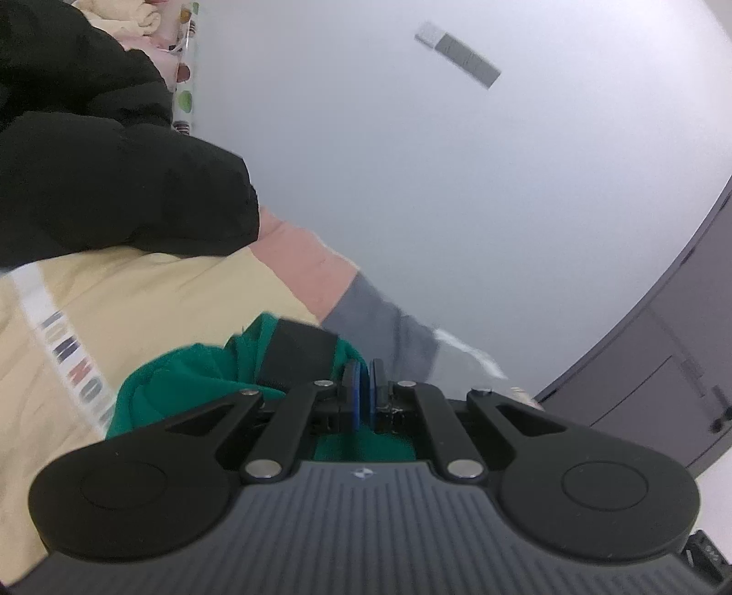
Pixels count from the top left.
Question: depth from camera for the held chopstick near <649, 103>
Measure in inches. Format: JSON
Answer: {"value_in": null}

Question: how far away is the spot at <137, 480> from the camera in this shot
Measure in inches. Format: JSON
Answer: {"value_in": 1.8}

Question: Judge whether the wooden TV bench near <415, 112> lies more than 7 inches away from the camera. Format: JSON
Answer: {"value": null}

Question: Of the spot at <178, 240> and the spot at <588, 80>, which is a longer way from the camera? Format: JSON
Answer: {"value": "spot at <588, 80>"}

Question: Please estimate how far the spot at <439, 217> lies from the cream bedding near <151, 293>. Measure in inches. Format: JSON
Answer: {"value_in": 48.4}

